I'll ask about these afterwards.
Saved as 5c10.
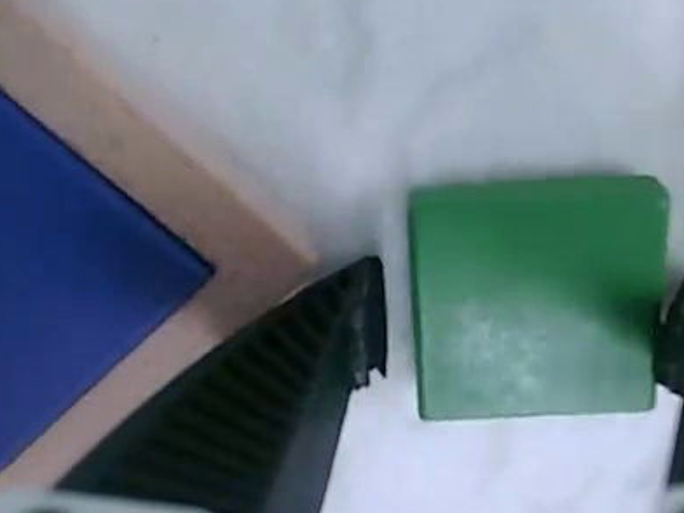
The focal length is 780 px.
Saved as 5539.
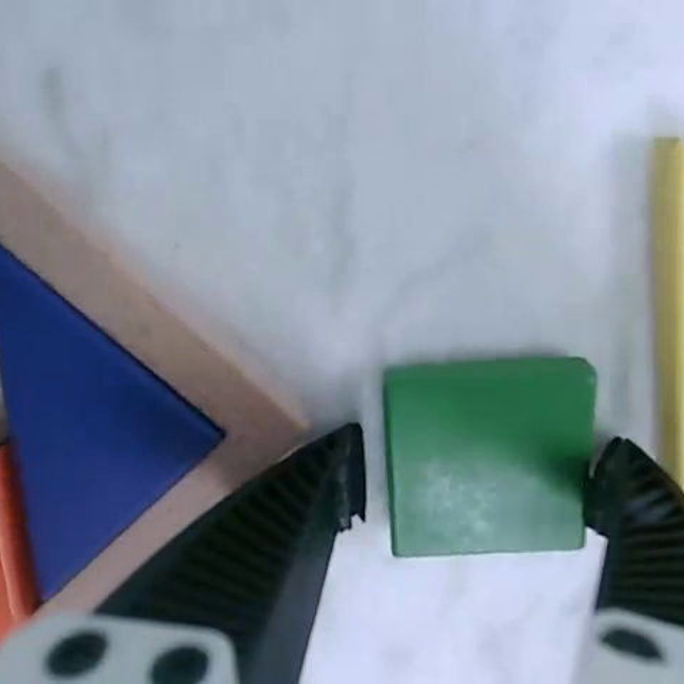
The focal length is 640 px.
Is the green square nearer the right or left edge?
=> Right
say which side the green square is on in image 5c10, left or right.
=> Right
